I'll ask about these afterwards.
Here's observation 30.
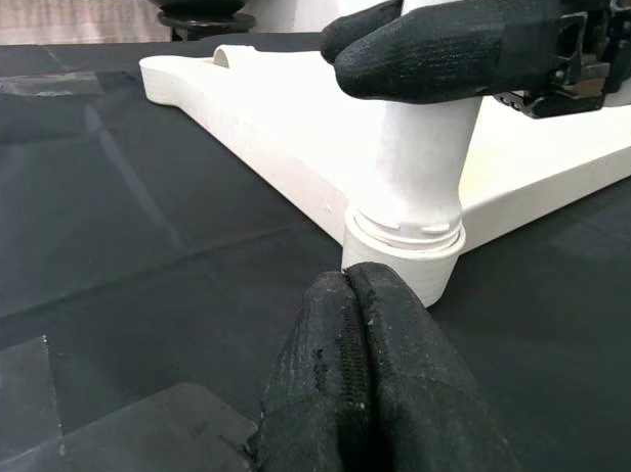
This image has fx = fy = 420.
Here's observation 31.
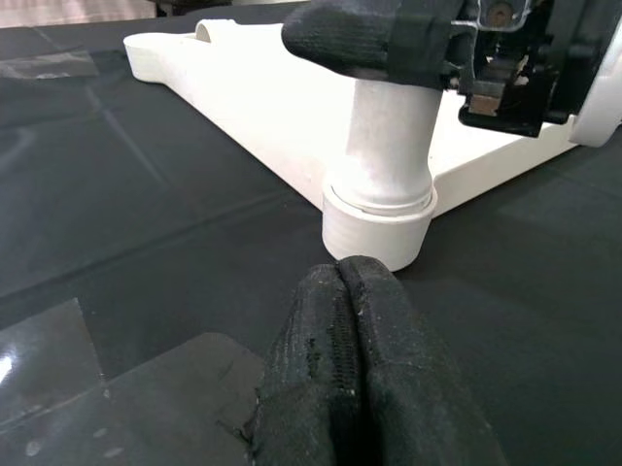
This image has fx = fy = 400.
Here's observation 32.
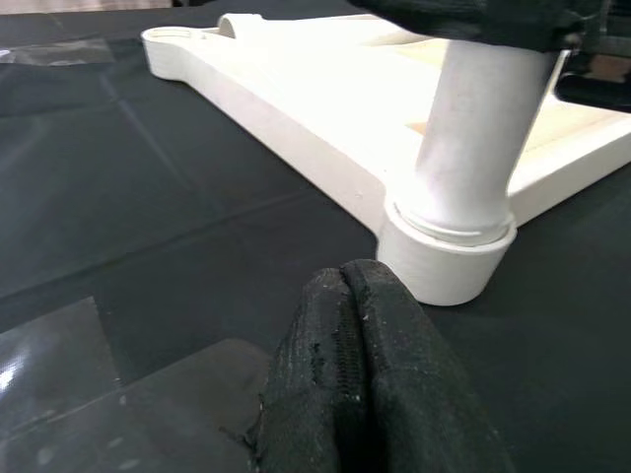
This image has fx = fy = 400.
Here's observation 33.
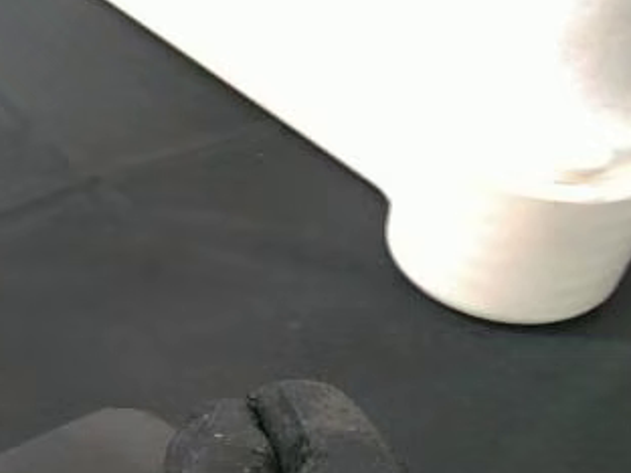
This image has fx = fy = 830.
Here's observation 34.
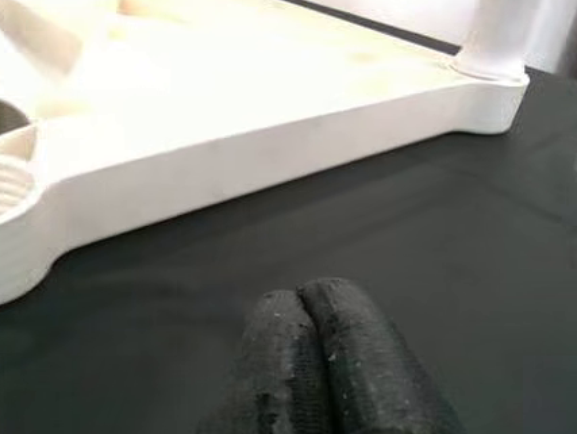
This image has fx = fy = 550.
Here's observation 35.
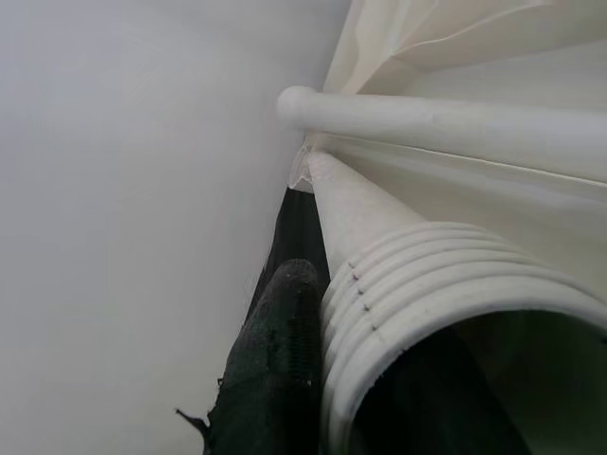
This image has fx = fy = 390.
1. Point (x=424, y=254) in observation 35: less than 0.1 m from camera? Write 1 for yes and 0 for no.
1
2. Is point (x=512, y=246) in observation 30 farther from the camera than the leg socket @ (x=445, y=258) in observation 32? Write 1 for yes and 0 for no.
1
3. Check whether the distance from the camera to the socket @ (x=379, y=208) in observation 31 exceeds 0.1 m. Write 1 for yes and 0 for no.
1
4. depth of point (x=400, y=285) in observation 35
0.064 m
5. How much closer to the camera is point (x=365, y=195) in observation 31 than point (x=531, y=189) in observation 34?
0.154 m
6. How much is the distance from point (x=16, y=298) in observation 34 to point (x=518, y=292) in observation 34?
0.197 m
